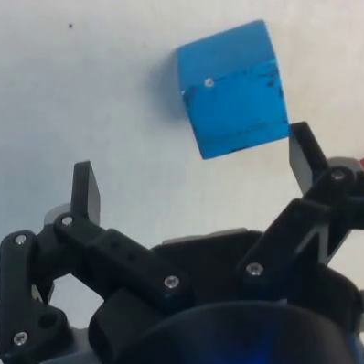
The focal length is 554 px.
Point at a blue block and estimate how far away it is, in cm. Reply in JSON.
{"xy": [231, 88], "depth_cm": 28.9}
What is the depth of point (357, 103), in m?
0.346
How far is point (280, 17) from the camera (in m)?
0.313
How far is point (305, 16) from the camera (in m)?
0.312
